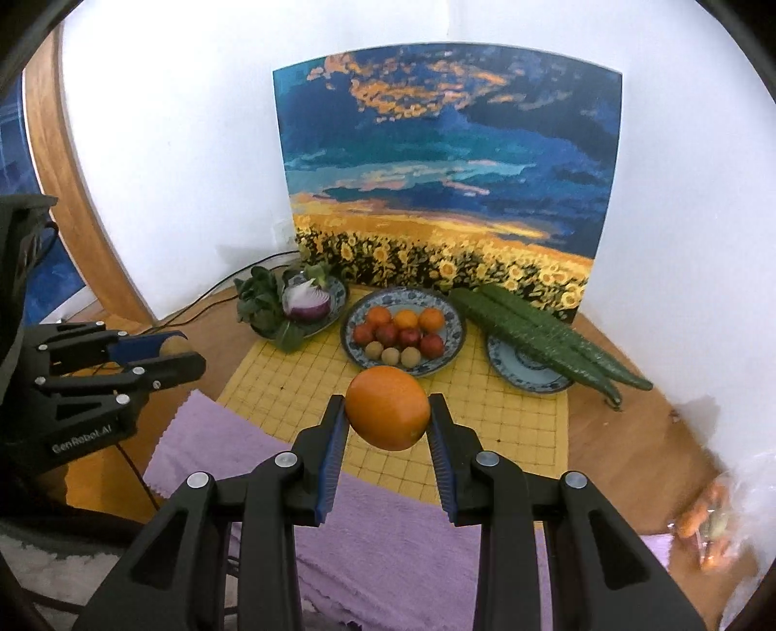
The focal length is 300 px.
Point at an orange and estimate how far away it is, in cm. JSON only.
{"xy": [386, 406], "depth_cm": 10.0}
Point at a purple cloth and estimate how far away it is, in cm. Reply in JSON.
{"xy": [386, 564], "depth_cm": 21.3}
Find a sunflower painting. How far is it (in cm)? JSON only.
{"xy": [443, 167], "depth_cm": 34.9}
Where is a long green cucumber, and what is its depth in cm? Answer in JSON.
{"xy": [489, 314], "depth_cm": 37.4}
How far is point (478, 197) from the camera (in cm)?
35.8
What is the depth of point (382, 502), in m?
0.261
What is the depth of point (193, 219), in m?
0.445
